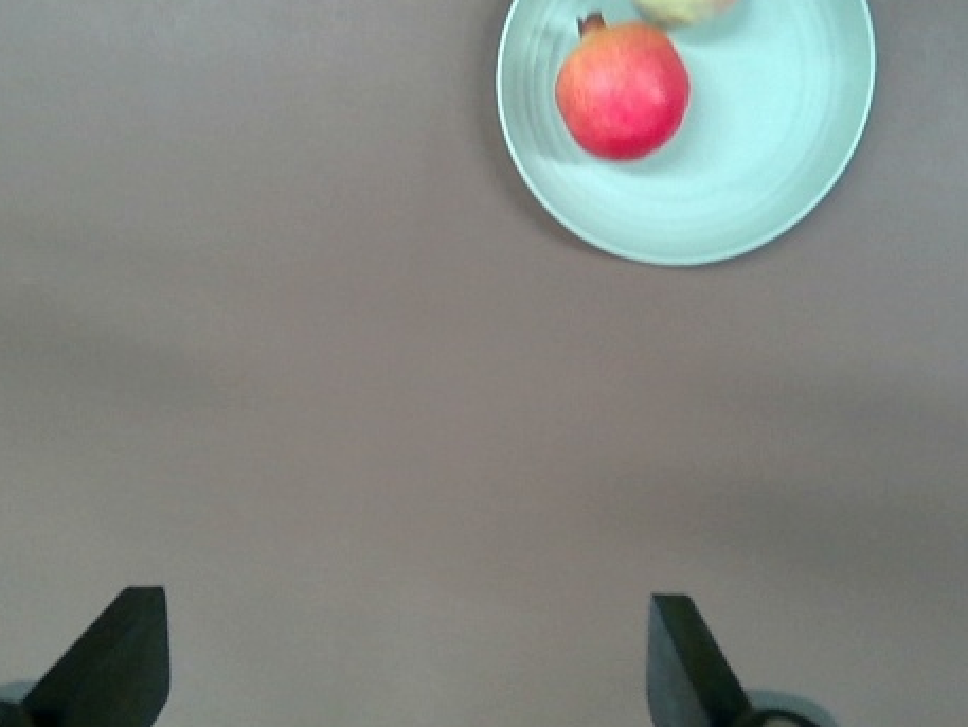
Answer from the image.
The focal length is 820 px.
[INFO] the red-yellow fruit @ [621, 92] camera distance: 469 mm.
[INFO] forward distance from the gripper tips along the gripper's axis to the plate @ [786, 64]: 357 mm.
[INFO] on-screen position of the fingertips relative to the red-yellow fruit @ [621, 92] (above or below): Below.
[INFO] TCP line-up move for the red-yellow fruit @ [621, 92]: Right by 101 mm, up by 150 mm.
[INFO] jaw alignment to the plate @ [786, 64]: Right by 209 mm, up by 172 mm.
